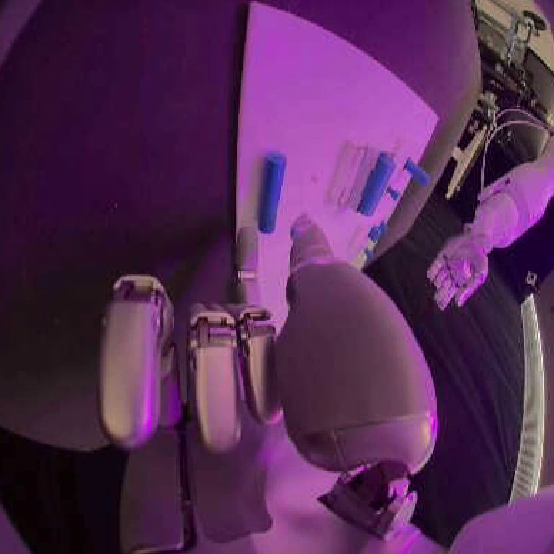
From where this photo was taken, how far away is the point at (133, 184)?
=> It's about 85 millimeters away.
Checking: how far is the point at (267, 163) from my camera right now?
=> The depth is 119 millimeters.
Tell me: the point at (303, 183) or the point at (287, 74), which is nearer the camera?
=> The closer one is the point at (287, 74).
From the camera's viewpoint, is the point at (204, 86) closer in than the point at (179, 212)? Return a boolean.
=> True
